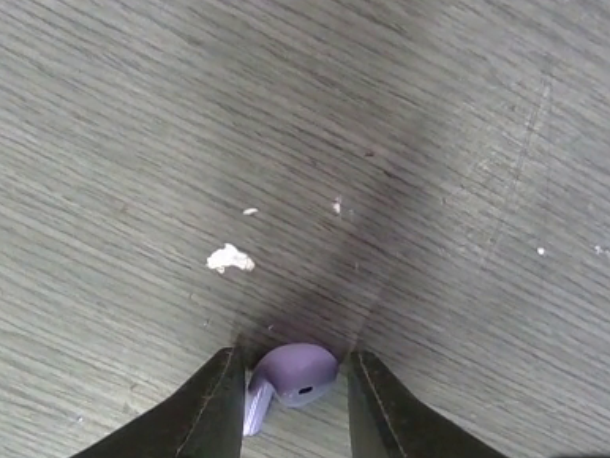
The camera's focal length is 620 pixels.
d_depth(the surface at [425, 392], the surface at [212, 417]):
5 cm
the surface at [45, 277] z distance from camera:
14 cm
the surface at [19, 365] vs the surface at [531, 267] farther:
the surface at [19, 365]
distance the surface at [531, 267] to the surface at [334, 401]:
6 cm
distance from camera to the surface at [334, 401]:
15 cm
